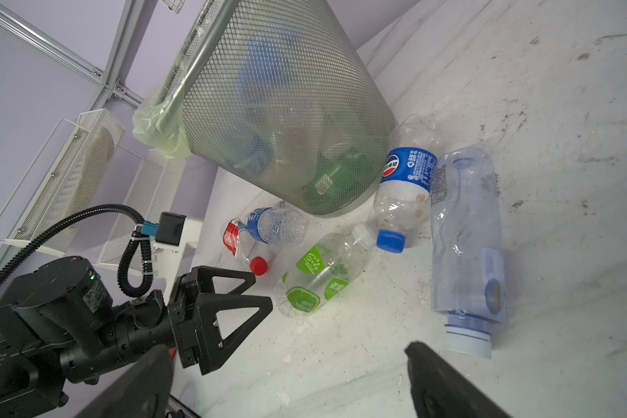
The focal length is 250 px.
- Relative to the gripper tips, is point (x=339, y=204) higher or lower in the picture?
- higher
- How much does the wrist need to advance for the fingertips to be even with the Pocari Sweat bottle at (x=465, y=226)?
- 134 millimetres
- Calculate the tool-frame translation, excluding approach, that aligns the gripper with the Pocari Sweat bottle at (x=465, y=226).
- 166 millimetres to the right, 24 millimetres down
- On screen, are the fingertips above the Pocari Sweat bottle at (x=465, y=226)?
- no
